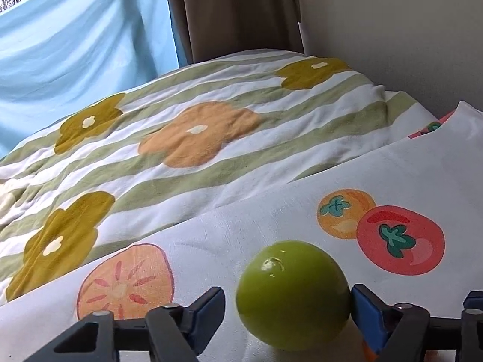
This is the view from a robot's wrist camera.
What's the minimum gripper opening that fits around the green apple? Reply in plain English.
The green apple: about 51 mm.
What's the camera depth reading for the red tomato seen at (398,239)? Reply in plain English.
Looks like 203 mm.
